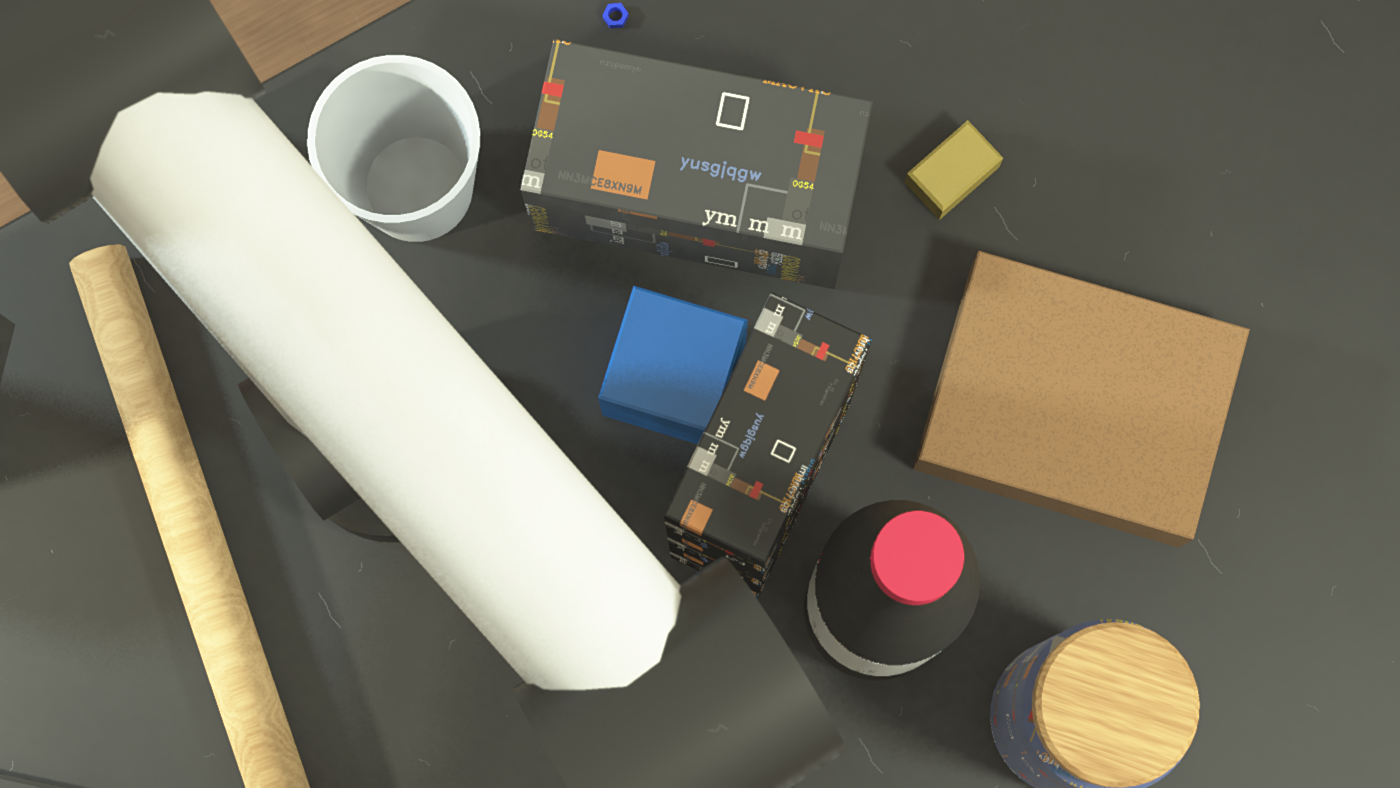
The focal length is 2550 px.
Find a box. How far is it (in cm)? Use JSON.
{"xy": [1082, 400], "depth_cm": 105.5}
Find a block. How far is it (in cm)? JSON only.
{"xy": [953, 170], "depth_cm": 108.7}
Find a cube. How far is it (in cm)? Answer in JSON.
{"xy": [670, 364], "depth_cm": 104.3}
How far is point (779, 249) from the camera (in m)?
1.042
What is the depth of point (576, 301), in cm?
109.8
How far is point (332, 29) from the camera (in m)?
1.908
